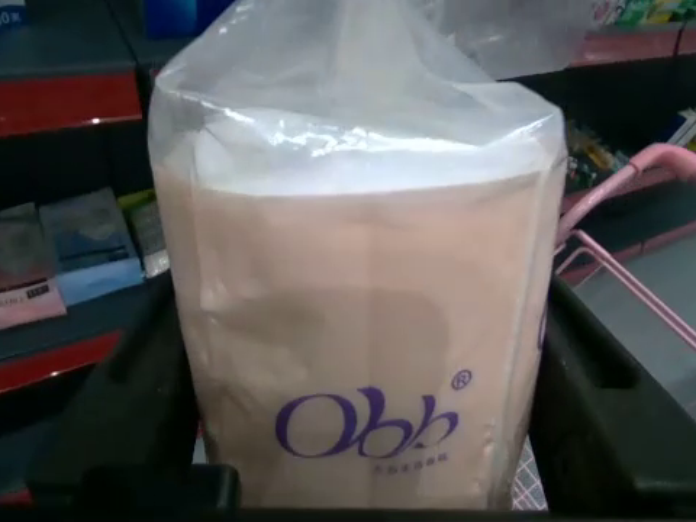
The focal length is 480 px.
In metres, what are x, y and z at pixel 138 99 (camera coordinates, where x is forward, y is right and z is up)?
(0.408, -0.186, 0.144)

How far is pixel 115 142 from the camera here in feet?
2.421

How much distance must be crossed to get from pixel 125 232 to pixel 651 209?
5.383ft

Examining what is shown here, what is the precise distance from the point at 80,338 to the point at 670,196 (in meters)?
1.841

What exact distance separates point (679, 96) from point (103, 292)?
1.434 m

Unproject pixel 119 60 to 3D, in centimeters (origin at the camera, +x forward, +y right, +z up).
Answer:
(39.6, -19.8, 17.4)

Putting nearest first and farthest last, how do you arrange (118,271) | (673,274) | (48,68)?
1. (48,68)
2. (118,271)
3. (673,274)

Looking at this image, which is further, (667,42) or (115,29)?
(667,42)

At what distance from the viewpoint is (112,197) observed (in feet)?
2.431

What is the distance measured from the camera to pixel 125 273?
2.238 feet

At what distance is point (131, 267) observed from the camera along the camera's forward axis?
68.3cm

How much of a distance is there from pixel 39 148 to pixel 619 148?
4.288 feet

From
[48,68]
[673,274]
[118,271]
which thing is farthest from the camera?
[673,274]

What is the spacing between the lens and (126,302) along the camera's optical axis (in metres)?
0.687

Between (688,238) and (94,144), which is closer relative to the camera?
(94,144)

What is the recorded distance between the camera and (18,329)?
63.2 cm

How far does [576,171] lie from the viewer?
44.61 inches

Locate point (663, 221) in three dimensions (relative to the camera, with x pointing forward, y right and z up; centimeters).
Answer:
(162.2, 102.9, 13.1)

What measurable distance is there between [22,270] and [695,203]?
1967mm

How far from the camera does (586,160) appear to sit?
1182mm

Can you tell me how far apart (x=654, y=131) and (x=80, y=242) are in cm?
135.9

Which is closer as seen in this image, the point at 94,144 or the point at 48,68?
the point at 48,68

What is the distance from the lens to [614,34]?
718 millimetres
